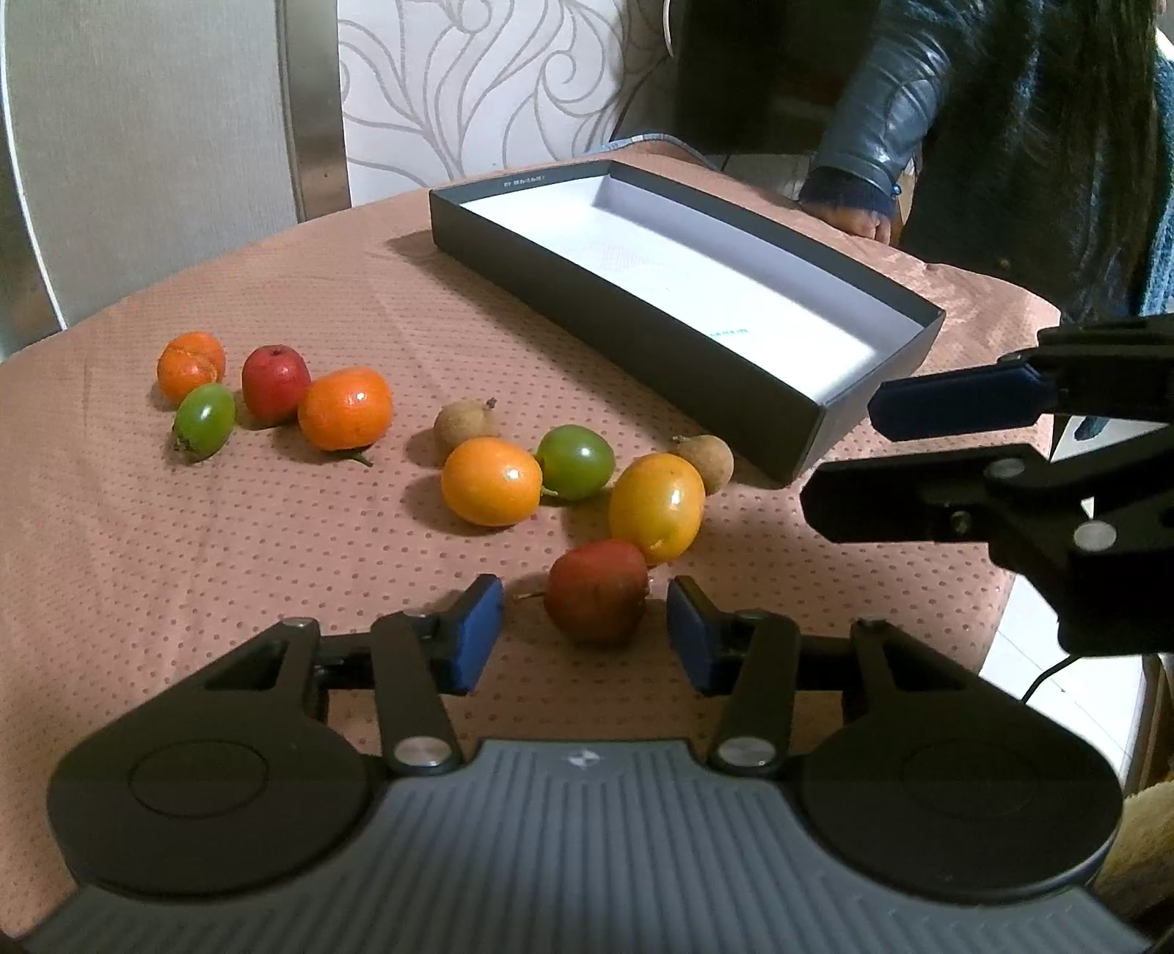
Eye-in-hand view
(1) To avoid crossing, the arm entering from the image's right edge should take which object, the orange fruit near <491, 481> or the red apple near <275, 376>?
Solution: the orange fruit
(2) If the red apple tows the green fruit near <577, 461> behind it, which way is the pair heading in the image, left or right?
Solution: left
